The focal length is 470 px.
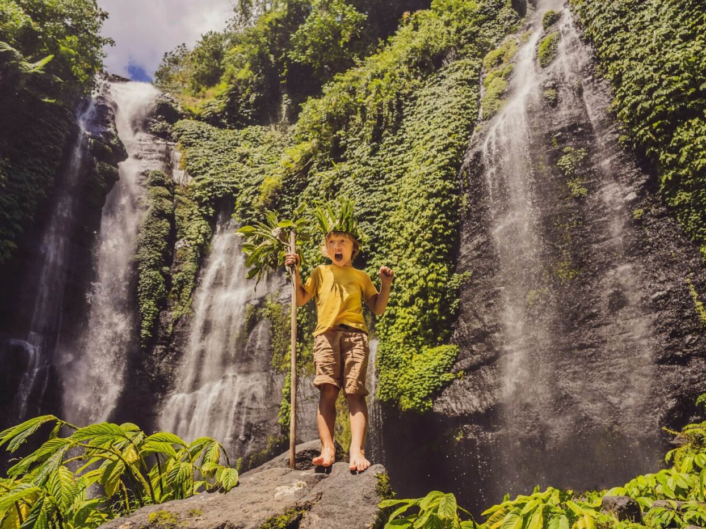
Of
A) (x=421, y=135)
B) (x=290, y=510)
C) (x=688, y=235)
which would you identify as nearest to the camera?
(x=290, y=510)

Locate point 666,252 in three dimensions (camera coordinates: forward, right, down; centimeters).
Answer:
(683, 463, -18)

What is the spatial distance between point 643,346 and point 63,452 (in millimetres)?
6922

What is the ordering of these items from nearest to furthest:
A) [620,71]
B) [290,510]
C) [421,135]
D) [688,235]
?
1. [290,510]
2. [688,235]
3. [620,71]
4. [421,135]

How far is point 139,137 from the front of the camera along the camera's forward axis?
51.8ft

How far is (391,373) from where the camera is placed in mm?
8096

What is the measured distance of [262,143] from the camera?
1571 cm

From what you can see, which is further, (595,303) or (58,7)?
(58,7)

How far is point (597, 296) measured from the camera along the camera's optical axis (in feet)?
23.3

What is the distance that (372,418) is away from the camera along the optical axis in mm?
8096

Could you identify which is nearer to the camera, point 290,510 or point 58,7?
point 290,510

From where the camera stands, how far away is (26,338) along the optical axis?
10.5 meters

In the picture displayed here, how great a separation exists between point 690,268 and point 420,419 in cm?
457

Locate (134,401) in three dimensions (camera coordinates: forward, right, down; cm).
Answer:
(1071, -492, 309)

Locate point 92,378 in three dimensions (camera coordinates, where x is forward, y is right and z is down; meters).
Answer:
(10.70, -5.85, 2.57)

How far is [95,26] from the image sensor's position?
14.5m

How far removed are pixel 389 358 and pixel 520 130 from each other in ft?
16.8

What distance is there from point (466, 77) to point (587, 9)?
271 cm

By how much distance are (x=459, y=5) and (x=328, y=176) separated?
241 inches

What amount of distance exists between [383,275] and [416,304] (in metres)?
4.69

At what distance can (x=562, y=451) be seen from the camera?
6.52 m

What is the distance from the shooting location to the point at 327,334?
3.61 m

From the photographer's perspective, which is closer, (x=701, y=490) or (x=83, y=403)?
(x=701, y=490)
